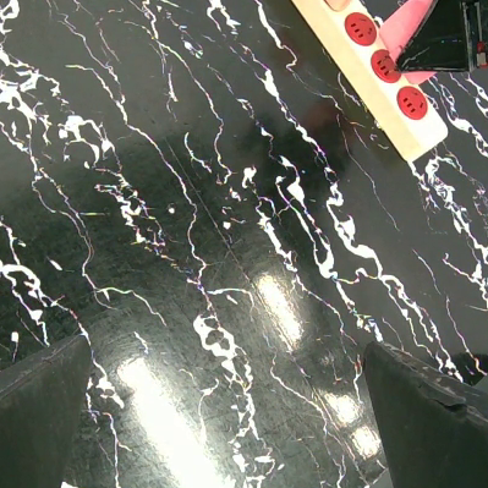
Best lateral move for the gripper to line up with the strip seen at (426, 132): right.
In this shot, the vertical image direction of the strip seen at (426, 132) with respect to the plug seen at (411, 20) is down.
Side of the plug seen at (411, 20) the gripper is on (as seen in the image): left
